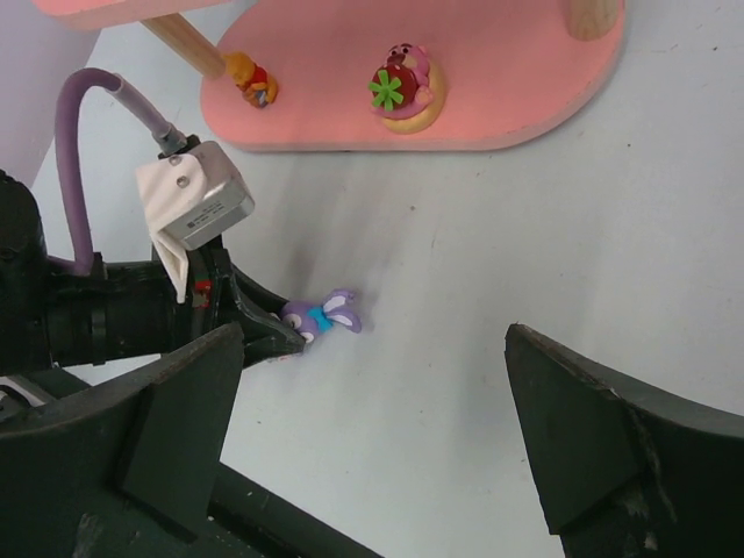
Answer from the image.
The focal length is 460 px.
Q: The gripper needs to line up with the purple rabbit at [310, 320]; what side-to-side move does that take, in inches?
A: left: 2in
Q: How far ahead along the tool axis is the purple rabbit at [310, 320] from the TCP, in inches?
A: about 4in
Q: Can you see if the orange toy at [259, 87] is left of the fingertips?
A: yes
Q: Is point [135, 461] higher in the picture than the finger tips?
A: no
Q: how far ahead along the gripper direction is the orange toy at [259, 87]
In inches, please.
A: about 12in
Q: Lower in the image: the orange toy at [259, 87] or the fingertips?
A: the fingertips
